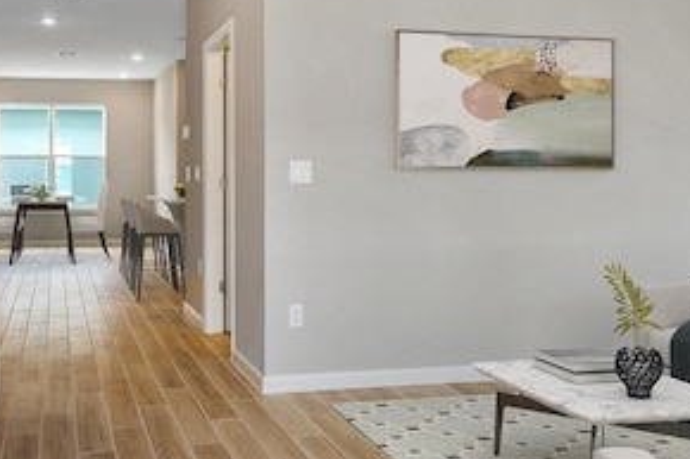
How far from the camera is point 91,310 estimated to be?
6.47m

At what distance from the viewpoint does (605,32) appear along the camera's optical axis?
191 inches

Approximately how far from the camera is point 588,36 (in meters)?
4.82

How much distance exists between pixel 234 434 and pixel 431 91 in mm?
2153

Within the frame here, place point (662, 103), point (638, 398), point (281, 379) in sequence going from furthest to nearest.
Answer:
point (662, 103), point (281, 379), point (638, 398)

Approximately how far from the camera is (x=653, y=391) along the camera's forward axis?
10.3 feet

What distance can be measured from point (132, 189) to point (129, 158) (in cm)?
53

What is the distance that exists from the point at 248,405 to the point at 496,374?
1.33 meters

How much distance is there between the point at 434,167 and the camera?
451 centimetres

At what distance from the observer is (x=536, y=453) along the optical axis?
353cm

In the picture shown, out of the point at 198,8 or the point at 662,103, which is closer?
the point at 662,103

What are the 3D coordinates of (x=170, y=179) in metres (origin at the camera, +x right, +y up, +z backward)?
(-2.76, 0.79, -12.02)

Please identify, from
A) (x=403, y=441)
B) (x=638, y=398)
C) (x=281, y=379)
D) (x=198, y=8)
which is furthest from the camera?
(x=198, y=8)

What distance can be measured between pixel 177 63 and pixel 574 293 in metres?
7.46

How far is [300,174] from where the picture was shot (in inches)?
168

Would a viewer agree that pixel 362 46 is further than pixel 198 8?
No

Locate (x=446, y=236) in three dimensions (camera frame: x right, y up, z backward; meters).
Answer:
(0.54, -0.03, -4.58)

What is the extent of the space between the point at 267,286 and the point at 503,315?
1411 millimetres

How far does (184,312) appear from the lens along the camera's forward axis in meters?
6.40

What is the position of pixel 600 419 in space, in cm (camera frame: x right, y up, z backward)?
(81, -61, -280)

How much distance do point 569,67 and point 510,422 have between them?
2.09 metres

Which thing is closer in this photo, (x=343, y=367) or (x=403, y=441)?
(x=403, y=441)

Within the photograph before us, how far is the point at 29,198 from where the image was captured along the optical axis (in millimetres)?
11004
